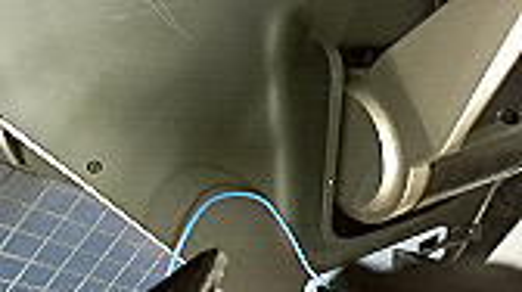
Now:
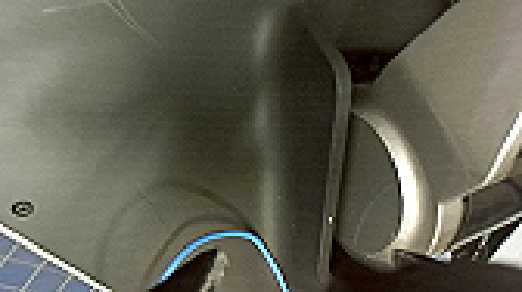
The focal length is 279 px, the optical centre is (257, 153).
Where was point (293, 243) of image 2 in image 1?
[300, 205]
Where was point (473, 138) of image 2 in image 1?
[437, 108]
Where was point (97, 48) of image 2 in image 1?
[149, 44]
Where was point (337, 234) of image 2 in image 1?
[336, 197]
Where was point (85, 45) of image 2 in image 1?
[140, 42]
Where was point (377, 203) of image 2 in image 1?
[366, 164]
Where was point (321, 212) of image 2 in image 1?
[322, 176]
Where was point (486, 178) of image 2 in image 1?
[447, 139]
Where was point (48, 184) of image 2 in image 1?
[112, 149]
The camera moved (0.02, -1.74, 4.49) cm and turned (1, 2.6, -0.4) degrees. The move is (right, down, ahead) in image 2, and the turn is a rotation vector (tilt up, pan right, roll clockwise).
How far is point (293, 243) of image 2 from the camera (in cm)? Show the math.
Same point in image 1: (300, 205)
Lens distortion: small
With the camera's turn undone = (300, 205) rotated by (-1, -2.6, 0.4) degrees = (287, 210)
Disparity in y = 210 − 243 = -33 px
Pixels from centre = 210 − 153 = 57 px
Depth = (focal length × move down − pixels from centre × move ahead) / disparity = (279 × (-1.74) − 57 × 4.49) / (-33) = (-485.46 − 255.93) / (-33) = -741.39 / (-33) = 22.5 cm
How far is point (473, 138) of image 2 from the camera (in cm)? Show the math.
Same point in image 1: (437, 108)
Lens distortion: small
With the camera's turn undone = (437, 108) rotated by (-1, -2.6, 0.4) degrees = (419, 115)
Disparity in x = 419 − 473 = -54 px
Pixels from centre = 419 − 257 = 162 px
Depth = (focal length × move right − pixels from centre × move ahead) / disparity = (279 × 0.02 − 162 × 4.49) / (-54) = (5.58 − 727.38) / (-54) = -721.8 / (-54) = 13.4 cm
